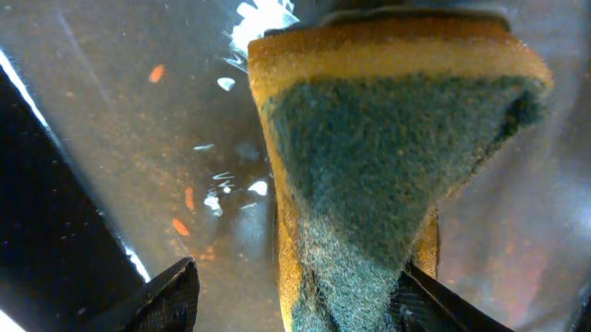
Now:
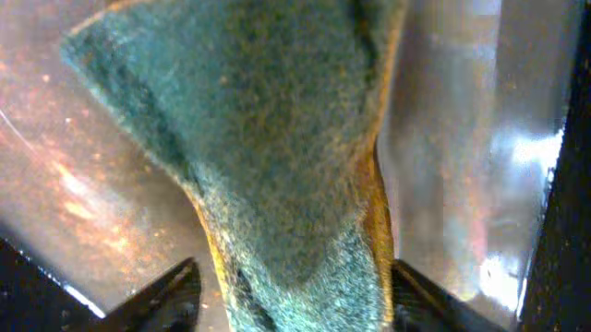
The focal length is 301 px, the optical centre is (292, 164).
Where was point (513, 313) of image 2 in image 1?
out of view
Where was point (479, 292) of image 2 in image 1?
out of view
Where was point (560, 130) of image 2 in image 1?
out of view
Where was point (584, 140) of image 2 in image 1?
out of view
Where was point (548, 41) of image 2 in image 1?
out of view
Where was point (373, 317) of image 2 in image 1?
out of view
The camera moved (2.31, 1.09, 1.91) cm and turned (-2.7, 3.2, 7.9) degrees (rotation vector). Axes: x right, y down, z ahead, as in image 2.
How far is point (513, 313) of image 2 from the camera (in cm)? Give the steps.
Match in image 1: out of view, so can't triangulate
Depth by eye ≈ 12.9 cm
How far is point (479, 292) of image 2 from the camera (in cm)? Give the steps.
Match in image 1: out of view, so can't triangulate
Depth by eye ≈ 12.1 cm
